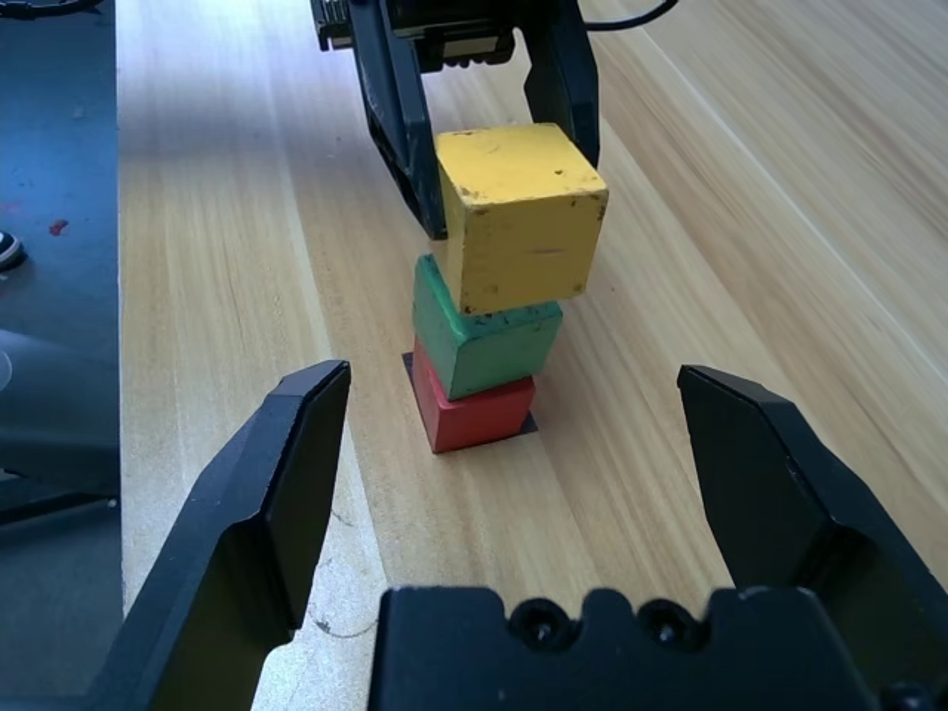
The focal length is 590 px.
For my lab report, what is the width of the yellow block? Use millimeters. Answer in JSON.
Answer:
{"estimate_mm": 43}
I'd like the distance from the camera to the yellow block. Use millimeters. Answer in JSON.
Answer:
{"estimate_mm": 152}
